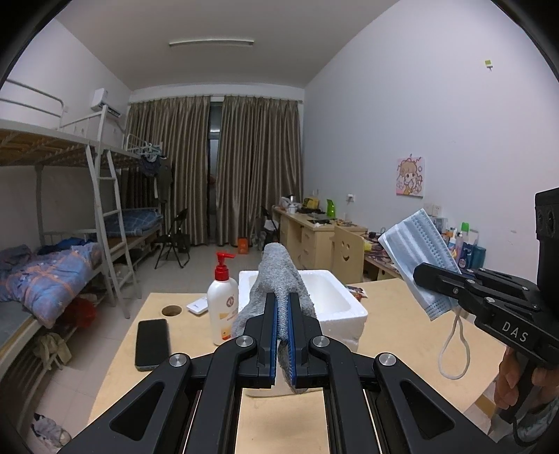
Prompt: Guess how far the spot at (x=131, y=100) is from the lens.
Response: 2.65 m

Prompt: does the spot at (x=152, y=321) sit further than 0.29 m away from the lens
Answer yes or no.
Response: yes

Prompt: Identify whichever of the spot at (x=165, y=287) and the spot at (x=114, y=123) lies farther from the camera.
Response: the spot at (x=114, y=123)

